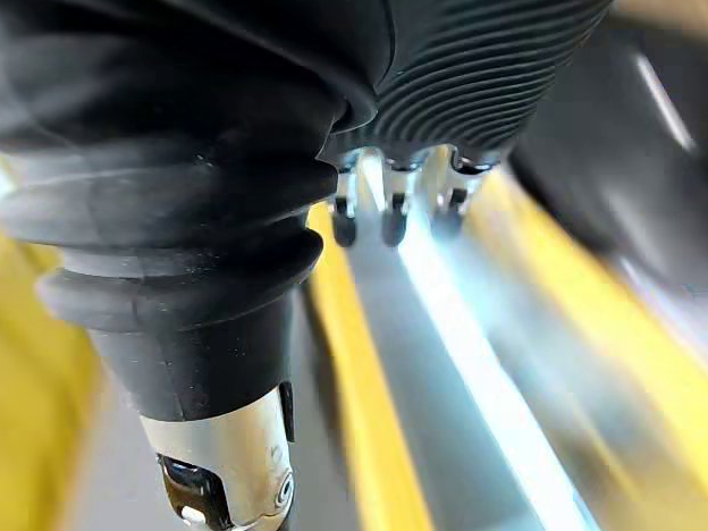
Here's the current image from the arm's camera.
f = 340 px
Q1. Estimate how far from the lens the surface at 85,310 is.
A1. about 6.5 cm

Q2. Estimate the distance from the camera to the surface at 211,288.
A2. about 6.6 cm

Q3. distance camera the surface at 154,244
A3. about 5.9 cm

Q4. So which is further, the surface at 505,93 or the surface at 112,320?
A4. the surface at 505,93

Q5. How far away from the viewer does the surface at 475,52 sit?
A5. about 7.7 cm

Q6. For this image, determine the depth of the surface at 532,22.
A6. about 7.2 cm

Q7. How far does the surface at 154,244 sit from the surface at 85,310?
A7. about 2.2 cm

